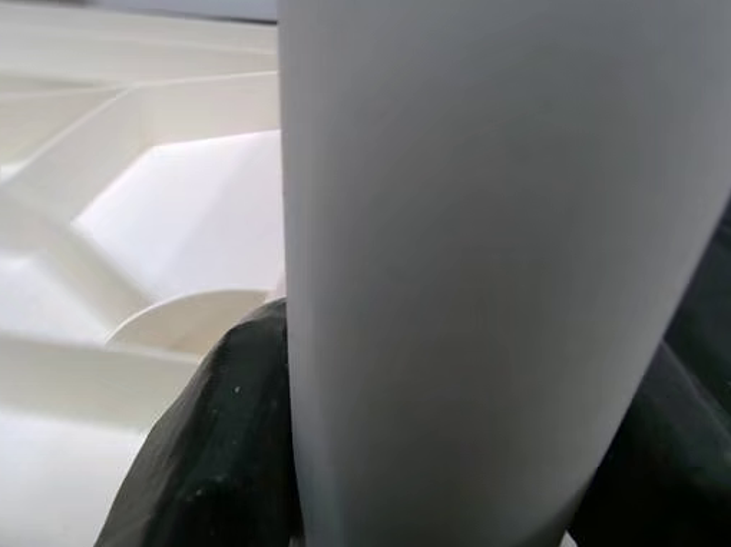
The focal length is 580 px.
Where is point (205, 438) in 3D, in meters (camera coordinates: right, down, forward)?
(-0.016, 0.016, 0.057)

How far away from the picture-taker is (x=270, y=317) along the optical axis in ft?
0.239

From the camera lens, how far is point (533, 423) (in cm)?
5.3

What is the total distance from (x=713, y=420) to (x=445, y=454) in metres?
0.028

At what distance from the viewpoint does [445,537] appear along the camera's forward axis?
2.32 inches

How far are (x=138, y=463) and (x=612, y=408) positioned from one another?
0.048m

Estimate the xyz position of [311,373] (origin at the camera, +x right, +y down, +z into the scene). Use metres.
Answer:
(-0.005, 0.010, 0.057)

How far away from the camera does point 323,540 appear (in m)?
0.066

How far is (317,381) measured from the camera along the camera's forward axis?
57 millimetres

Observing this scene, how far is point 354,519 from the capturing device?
0.201 ft

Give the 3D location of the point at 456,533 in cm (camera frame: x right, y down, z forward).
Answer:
(0.9, 2.6, 5.9)

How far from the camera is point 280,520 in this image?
0.204 feet

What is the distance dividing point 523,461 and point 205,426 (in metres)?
0.031

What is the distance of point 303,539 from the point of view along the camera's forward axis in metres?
0.068

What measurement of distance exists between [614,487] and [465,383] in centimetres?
2.2

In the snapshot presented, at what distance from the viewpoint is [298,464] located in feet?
0.208

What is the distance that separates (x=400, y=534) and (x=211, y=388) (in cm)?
2.5
